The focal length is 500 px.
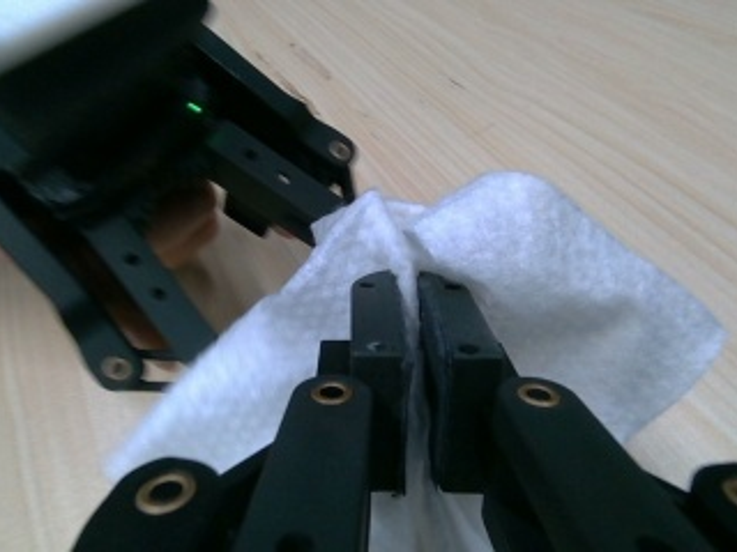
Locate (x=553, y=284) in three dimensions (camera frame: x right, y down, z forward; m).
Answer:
(0.035, 0.002, 0.097)

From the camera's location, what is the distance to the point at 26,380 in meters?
0.20

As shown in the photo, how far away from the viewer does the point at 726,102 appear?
0.865 ft

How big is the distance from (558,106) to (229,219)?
185 millimetres

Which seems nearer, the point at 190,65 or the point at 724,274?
the point at 190,65

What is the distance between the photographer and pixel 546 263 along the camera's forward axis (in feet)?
0.32

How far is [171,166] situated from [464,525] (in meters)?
0.11

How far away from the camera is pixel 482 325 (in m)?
0.08

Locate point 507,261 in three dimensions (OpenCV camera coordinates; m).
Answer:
(0.026, -0.003, 0.095)

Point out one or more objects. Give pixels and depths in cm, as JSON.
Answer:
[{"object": "wipe", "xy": [567, 300], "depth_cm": 9.8}]

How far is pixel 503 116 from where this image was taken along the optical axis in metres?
0.27

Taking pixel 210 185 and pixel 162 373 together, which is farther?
pixel 210 185

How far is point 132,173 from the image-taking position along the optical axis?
121 millimetres

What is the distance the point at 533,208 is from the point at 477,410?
0.140 feet

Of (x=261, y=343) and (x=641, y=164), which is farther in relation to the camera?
(x=641, y=164)

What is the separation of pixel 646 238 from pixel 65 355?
0.809ft

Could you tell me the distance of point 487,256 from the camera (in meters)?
0.10

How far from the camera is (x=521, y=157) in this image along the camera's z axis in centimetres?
25.1
